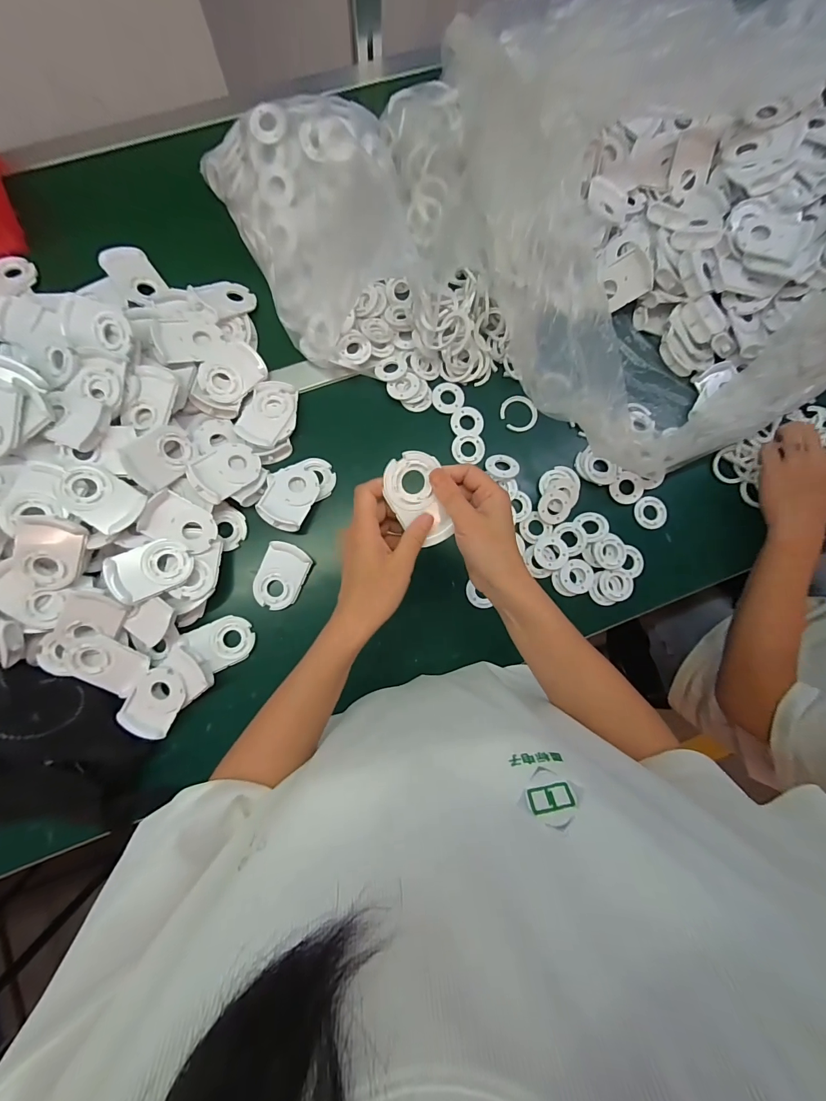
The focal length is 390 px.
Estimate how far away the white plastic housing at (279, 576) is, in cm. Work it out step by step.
Opposite edges: (295, 545), (267, 608)
Actual size ≈ 8.6 cm
Size in the image = √((295 − 267)² + (608 − 545)²) = 69 px
Distance from the camera = focal length × actual size ÷ size in the image = 390 × 8.6 ÷ 69 = 48.6 cm
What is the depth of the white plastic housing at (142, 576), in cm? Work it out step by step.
Opposite edges: (106, 588), (191, 555)
Actual size ≈ 10.3 cm
Size in the image = √((191 − 106)² + (588 − 555)²) = 91 px
Distance from the camera = focal length × actual size ÷ size in the image = 390 × 10.3 ÷ 91 = 44.1 cm
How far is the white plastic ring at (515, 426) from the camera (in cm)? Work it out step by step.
Opposite edges: (499, 414), (538, 414)
Actual size ≈ 5.4 cm
Size in the image = 538 − 499 = 39 px
Distance from the camera = focal length × actual size ÷ size in the image = 390 × 5.4 ÷ 39 = 54.0 cm
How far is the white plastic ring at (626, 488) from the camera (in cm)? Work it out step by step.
Opposite edges: (616, 475), (643, 495)
Actual size ≈ 4.5 cm
Size in the image = √((643 − 616)² + (495 − 475)²) = 34 px
Distance from the camera = focal length × actual size ÷ size in the image = 390 × 4.5 ÷ 34 = 51.6 cm
